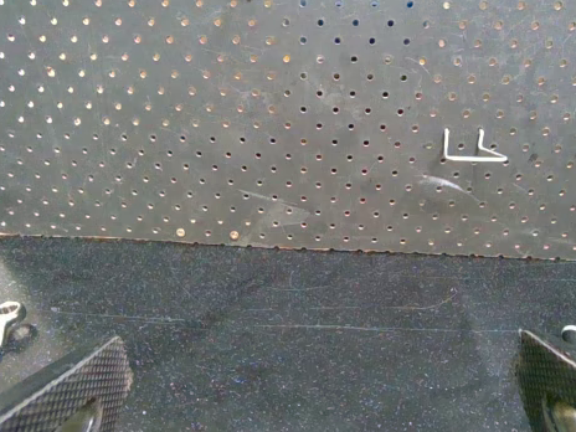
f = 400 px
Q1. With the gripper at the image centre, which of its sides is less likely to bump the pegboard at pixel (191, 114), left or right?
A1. right

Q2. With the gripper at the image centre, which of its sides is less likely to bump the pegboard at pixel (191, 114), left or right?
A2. right

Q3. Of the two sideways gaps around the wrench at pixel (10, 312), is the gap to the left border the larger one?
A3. no

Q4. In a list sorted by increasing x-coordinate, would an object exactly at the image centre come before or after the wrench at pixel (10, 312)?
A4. after

